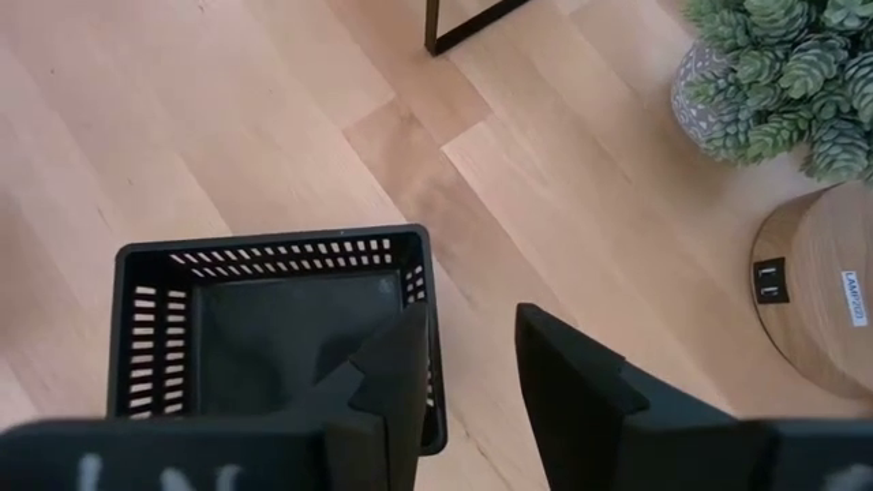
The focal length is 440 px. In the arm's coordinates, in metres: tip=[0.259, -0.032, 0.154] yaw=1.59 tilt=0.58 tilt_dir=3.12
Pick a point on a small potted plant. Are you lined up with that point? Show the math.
Small potted plant: at (774, 81)
Going straight down, the gripper lands at: (445, 338)
Offset right in the image ≈ 0.164 m
Offset up in the image ≈ 0.128 m
Image right, in the arm's axes = (cos(yaw), sin(yaw)) = (cos(1.59), sin(1.59)) = (-0.019, 1.000)
Image up, in the arm's axes = (-sin(yaw), cos(yaw)) = (-1.000, -0.019)
Move = offset right · image right + offset up · image up = 0.164 · (-0.019, 1.000) + 0.128 · (-1.000, -0.019) = (-0.131, 0.162) m
Target = tip + move = (0.259, -0.032) + (-0.131, 0.162) = (0.128, 0.130) m
Distance to move = √((-0.131)² + 0.162²) = 0.208 m
Lined up (within 0.02 m)? 0.208 ≥ 0.02, so no
